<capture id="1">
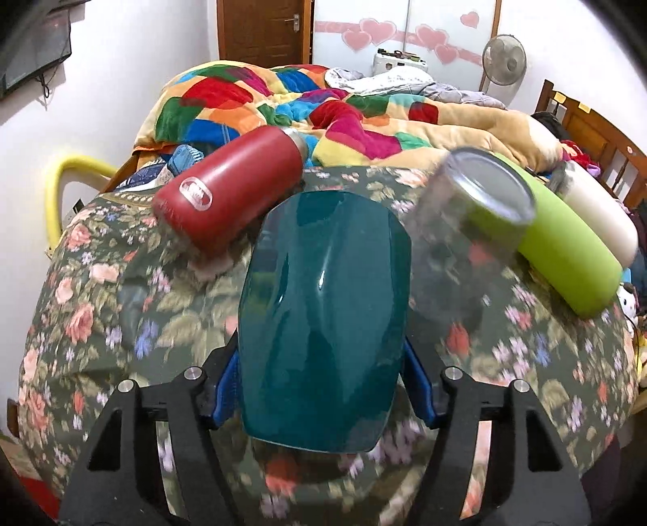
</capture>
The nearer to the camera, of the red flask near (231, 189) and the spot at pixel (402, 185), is the red flask near (231, 189).
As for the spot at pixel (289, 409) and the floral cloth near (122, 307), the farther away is the floral cloth near (122, 307).
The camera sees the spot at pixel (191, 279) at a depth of 15.4 cm.
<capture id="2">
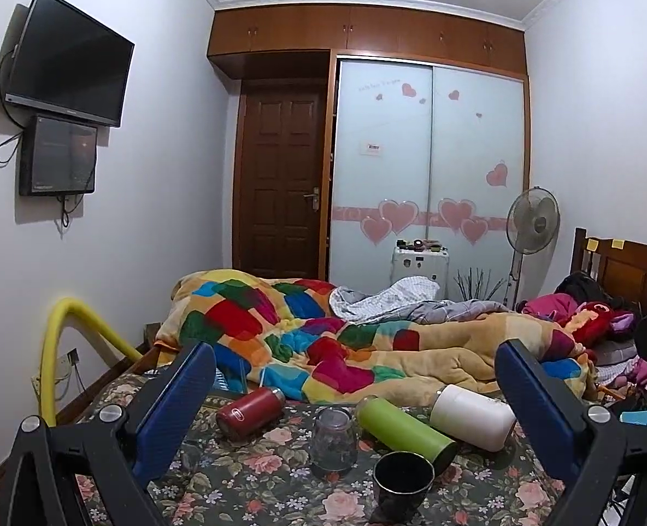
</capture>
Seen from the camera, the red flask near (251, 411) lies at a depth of 50.7 cm.
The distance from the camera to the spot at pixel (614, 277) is 114.8 cm.
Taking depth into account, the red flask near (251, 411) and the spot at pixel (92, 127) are 133.9 cm apart.
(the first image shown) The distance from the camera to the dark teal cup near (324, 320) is 7.0 cm.
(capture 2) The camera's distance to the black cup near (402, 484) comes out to 36.2 cm.
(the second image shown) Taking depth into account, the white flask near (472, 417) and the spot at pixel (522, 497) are 15.9 cm apart.
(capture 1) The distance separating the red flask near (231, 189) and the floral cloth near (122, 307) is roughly 14.9 cm.
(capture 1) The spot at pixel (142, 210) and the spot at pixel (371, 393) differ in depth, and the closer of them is the spot at pixel (371, 393).
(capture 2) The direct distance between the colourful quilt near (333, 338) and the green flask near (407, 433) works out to 59.9 cm.
